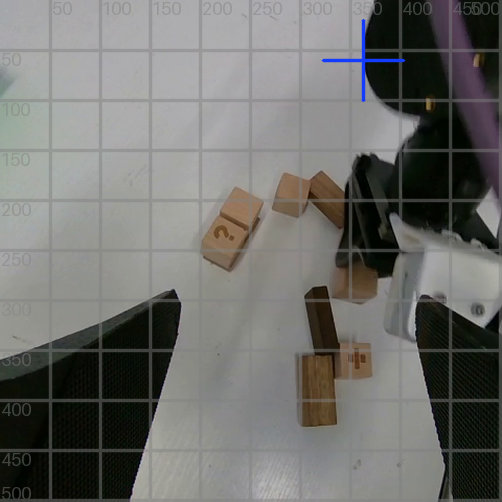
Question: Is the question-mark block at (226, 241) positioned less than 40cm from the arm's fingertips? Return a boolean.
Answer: true

